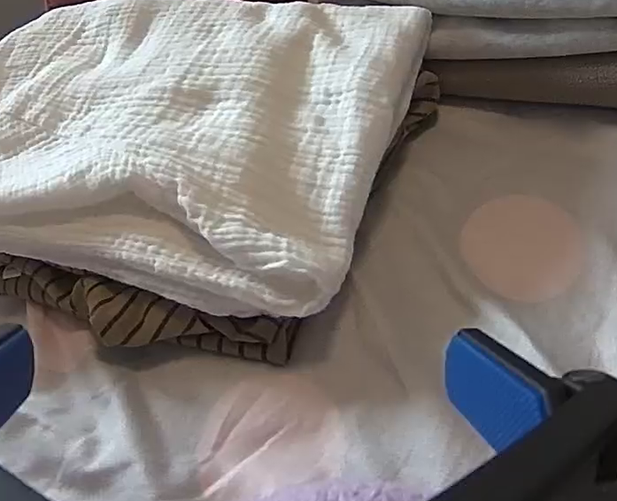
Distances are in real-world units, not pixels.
Based on this photo, what's the distance between the spot at column 441, row 273 and the spot at column 353, row 315?
Answer: Around 2.2 inches.
Please compute the straight-line distance between the spot at column 173, row 251 and the spot at column 497, row 313.
Answer: Around 6.1 inches.
Compute the depth of the spot at column 50, row 304 in camera coordinates.
Answer: Around 13.6 inches.
